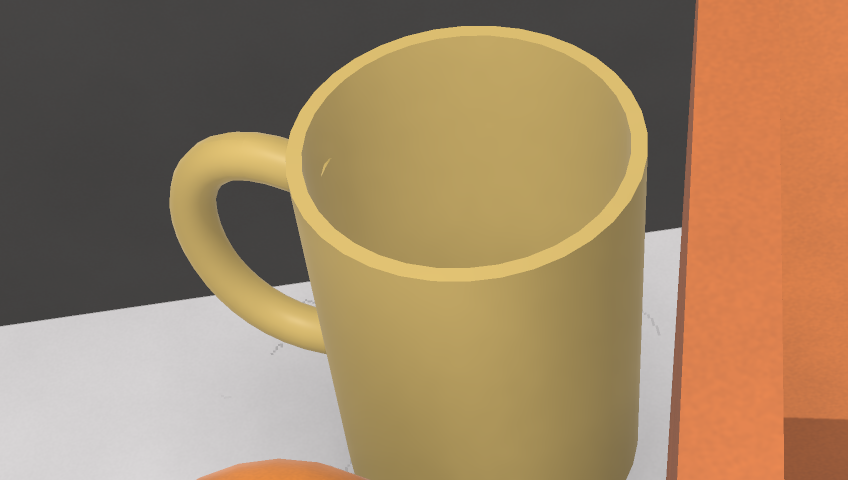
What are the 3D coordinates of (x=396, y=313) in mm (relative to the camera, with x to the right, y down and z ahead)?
(-5, 13, 257)

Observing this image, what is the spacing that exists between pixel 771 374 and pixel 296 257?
0.367 m

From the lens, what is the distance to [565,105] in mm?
292

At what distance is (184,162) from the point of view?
29.9 centimetres

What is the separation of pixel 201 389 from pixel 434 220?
0.240ft

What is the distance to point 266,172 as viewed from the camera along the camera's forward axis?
288mm

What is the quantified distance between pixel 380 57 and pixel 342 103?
1.2 centimetres

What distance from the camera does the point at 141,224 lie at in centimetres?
47.2

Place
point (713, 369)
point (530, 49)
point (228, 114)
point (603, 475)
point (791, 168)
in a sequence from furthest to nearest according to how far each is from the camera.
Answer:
point (228, 114) > point (603, 475) > point (530, 49) > point (791, 168) > point (713, 369)

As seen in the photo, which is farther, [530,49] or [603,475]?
[603,475]

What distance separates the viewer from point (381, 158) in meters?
0.304

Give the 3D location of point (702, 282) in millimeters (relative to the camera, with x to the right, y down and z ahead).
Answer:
(27, 4, 140)

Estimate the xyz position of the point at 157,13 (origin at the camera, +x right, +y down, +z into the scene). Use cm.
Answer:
(-7.5, -6.4, 41.1)

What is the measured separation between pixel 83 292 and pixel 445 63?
0.781 feet

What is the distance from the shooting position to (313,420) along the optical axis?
34.2 cm

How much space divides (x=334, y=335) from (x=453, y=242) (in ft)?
0.196

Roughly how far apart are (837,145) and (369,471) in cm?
13.9

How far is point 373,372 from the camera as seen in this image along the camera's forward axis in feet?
0.907

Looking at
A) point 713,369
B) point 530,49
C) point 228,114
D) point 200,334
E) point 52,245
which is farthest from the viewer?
point 52,245

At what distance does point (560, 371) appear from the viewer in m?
0.271

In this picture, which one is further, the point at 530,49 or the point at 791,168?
the point at 530,49

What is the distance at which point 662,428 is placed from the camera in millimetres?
332

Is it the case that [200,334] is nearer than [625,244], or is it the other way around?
[625,244]
